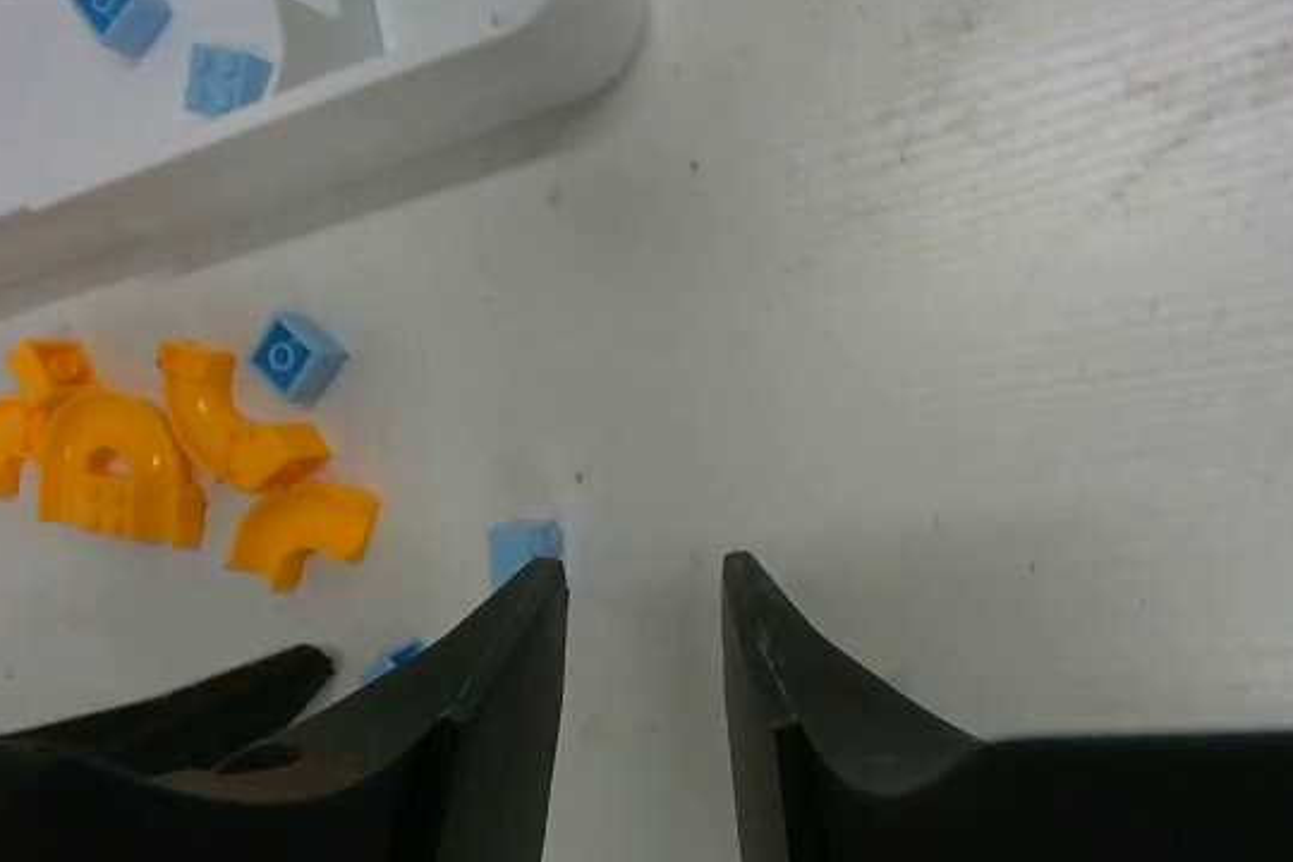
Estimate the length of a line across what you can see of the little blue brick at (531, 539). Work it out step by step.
Real span ≈ 1.7 cm
Edges: (491, 559), (558, 527)
Apparent span = √((558 − 491)² + (559 − 527)²) = 74 px
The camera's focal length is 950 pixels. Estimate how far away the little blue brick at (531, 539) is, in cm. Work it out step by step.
Depth = focal length × real span / apparent span = 950 × 1.7 / 74 = 21.8 cm
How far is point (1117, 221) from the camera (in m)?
0.182
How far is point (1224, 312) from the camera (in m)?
0.178
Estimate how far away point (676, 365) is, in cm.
20.9
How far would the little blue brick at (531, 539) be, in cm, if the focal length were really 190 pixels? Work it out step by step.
Depth = focal length × real span / apparent span = 190 × 1.7 / 74 = 4.4 cm
